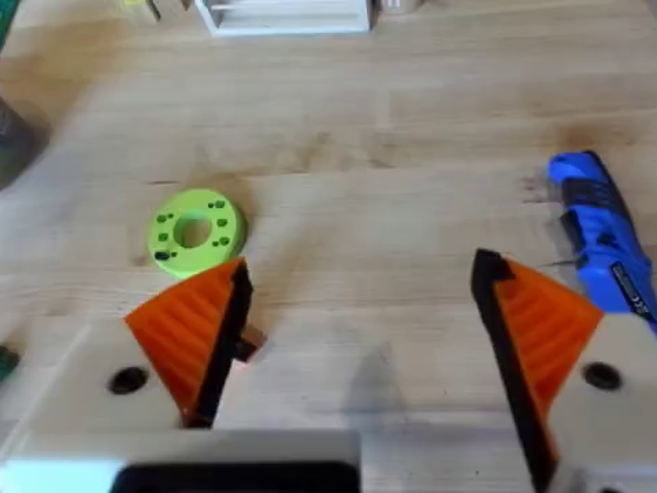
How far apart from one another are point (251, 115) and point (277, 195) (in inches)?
4.09

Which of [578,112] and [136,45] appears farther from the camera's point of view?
[136,45]

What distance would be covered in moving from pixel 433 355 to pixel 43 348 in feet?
1.195

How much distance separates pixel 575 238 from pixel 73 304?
0.470m

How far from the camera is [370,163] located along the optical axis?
50.3cm

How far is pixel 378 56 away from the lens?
548 mm

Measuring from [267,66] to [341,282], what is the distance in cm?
27.1

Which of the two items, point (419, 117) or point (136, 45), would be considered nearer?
point (419, 117)

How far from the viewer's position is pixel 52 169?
0.562 m

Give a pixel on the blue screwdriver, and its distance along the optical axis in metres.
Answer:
[605,247], 0.397 metres

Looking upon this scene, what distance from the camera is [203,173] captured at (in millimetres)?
529

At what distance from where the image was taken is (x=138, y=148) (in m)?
0.554

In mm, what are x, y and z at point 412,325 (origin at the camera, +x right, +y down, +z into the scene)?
(74, 70, 440)

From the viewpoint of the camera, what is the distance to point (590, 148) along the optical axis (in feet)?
1.547

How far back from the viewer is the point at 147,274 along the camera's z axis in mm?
498

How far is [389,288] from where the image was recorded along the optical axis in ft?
1.493

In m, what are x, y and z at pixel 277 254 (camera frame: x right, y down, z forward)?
(-0.049, 0.007, 0.484)

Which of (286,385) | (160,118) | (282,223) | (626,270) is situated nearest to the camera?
(626,270)

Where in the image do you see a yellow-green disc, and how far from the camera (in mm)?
[193,229], 498 mm
